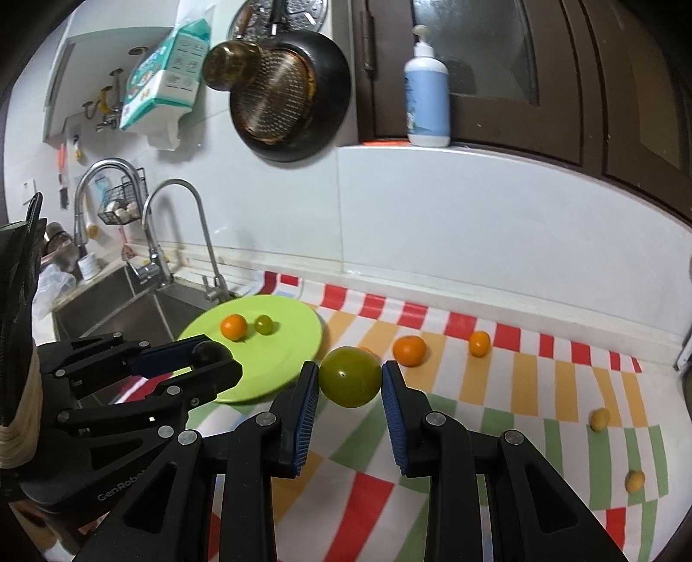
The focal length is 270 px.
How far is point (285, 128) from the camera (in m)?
0.314
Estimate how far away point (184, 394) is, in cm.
10.6
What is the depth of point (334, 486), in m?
0.193
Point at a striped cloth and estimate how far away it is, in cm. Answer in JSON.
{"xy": [351, 506], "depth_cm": 17.5}
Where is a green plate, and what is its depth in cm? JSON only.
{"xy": [272, 359], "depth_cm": 32.9}
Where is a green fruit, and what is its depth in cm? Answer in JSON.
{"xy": [349, 371], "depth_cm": 11.1}
